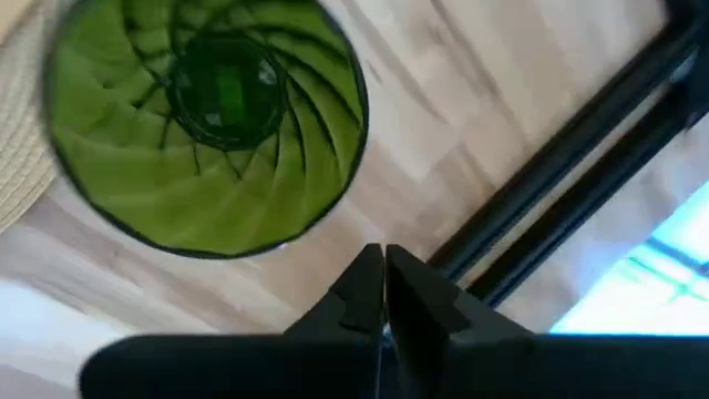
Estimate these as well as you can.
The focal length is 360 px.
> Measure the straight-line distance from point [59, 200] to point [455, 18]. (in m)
0.246 meters
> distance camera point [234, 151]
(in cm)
20.6 centimeters
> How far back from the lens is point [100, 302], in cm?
21.4 centimeters
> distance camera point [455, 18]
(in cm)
22.0 centimeters
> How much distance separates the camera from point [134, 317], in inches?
8.8 inches
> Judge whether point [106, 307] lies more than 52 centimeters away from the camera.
no
